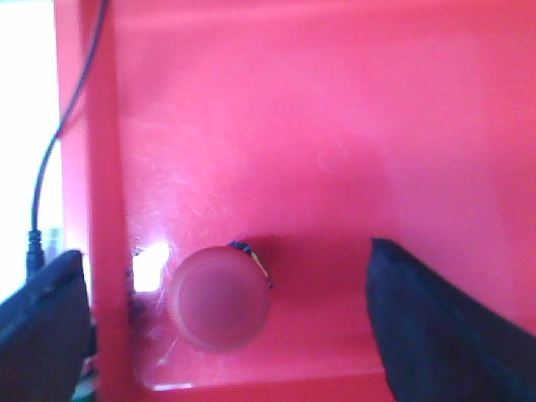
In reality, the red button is 3.8 centimetres wide.
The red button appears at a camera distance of 18.3 centimetres.
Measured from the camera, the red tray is 27.1 centimetres away.
